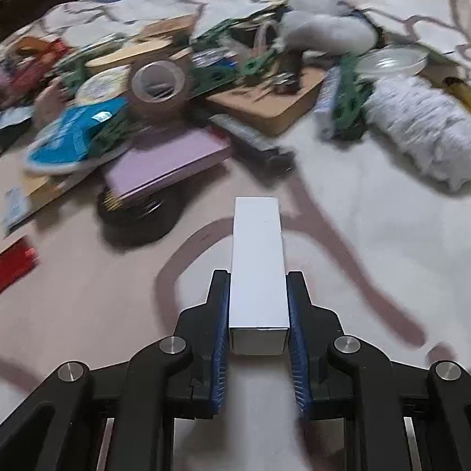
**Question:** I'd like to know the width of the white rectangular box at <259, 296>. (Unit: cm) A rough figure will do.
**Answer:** 2 cm

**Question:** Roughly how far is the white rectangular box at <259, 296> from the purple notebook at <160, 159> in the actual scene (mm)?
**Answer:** 106 mm

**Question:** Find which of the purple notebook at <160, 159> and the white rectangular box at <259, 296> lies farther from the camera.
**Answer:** The purple notebook

